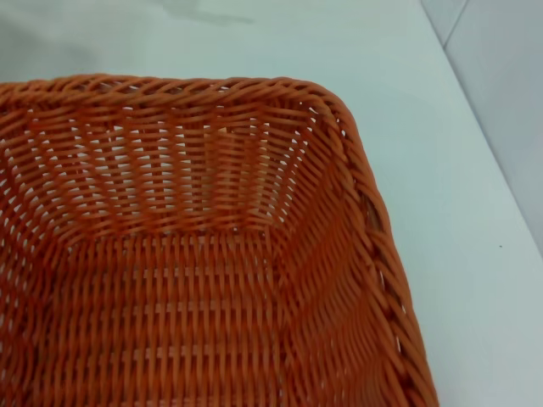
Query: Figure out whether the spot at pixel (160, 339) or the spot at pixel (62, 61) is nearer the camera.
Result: Of the spot at pixel (62, 61) and the spot at pixel (160, 339), nearest the camera position is the spot at pixel (160, 339).
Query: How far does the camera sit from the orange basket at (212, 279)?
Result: The camera is separated from the orange basket at (212, 279) by 347 mm.
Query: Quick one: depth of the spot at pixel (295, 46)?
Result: The distance between the lens and the spot at pixel (295, 46) is 560 mm.
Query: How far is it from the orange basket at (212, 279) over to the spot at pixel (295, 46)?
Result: As the crow flies, the orange basket at (212, 279) to the spot at pixel (295, 46) is 315 mm.
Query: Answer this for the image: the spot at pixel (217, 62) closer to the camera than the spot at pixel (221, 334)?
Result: Nope.
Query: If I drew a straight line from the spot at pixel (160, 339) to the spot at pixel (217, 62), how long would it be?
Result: In the real scene, the spot at pixel (160, 339) and the spot at pixel (217, 62) are separated by 314 mm, point to point.
